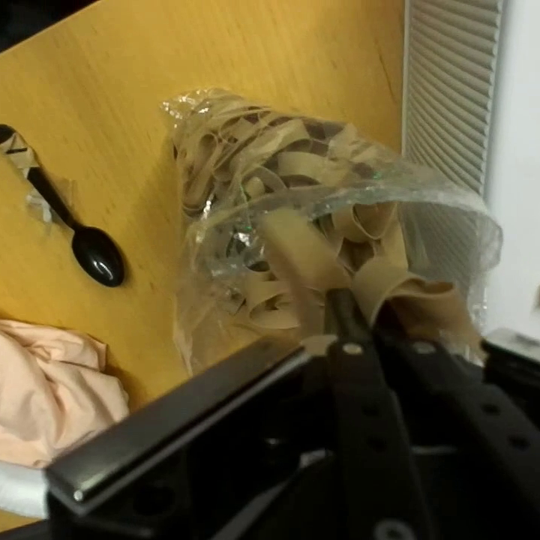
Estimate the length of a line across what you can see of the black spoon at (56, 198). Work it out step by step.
True size ≈ 15.8 cm
Opposite edges: (0, 124), (121, 285)
Size in the image = √((121 − 0)² + (285 − 124)²) = 201 px
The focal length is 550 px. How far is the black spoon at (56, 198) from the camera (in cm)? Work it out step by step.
Depth = focal length × true size / size in the image = 550 × 15.8 / 201 = 43.2 cm
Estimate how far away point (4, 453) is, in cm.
48.8
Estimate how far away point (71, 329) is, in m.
0.519
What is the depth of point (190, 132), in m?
0.369
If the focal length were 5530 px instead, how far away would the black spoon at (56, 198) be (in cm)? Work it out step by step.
Depth = focal length × true size / size in the image = 5530 × 15.8 / 201 = 434.7 cm
